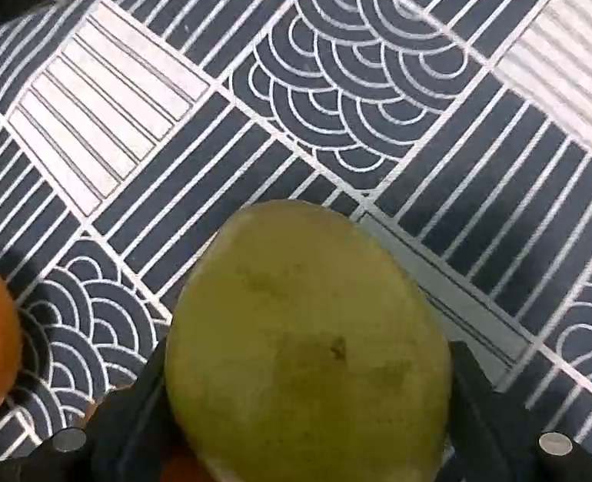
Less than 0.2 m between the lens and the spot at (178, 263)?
Yep.
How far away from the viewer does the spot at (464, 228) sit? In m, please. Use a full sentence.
The spot at (464, 228) sits 0.151 m from the camera.
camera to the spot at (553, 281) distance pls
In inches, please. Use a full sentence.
The camera is separated from the spot at (553, 281) by 5.5 in.
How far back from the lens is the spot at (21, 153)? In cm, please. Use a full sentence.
The spot at (21, 153) sits 18.2 cm from the camera.
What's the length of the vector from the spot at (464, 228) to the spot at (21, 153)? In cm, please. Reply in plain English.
Straight-line distance, the spot at (464, 228) to the spot at (21, 153): 18.3 cm.
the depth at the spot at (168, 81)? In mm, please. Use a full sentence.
The spot at (168, 81) appears at a camera distance of 176 mm.
